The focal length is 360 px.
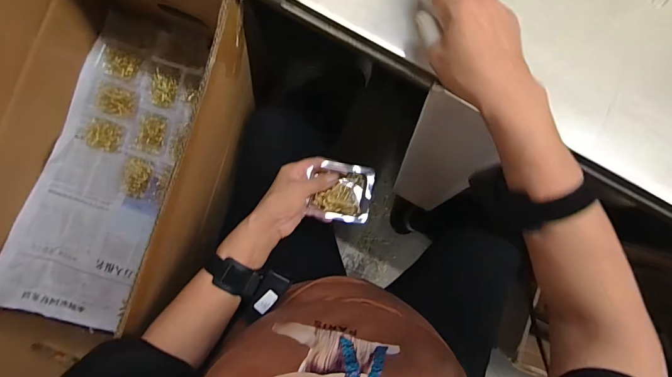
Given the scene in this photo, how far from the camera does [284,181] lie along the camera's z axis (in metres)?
0.47

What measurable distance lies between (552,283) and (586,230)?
5.2 cm

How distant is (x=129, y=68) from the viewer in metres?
0.65

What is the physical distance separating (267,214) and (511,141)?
0.28 meters

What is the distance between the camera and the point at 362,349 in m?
0.34

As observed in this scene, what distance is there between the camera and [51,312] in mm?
630

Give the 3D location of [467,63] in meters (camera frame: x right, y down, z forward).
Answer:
(0.104, -0.098, 0.287)

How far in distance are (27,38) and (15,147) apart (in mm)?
170

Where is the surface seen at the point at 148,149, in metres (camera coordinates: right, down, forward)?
(-0.336, -0.071, 0.653)

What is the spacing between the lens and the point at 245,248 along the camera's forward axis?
43.4 cm

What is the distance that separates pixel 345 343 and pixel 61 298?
564 mm

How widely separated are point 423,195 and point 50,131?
628 millimetres

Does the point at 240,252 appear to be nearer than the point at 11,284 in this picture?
Yes

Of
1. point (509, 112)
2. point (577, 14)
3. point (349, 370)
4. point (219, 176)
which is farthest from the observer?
point (219, 176)

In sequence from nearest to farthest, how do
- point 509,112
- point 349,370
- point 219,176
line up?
point 509,112, point 349,370, point 219,176

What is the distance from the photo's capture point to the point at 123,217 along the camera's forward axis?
0.65 m

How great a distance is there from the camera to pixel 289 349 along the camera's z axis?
1.047 feet

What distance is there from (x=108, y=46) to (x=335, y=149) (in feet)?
1.44

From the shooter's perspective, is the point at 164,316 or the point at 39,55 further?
the point at 39,55

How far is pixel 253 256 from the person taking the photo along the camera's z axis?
0.45 meters

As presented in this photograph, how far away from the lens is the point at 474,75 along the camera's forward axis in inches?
11.24

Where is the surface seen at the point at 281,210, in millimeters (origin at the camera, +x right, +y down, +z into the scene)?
(-66, 27, 443)

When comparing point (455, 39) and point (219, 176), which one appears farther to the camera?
point (219, 176)
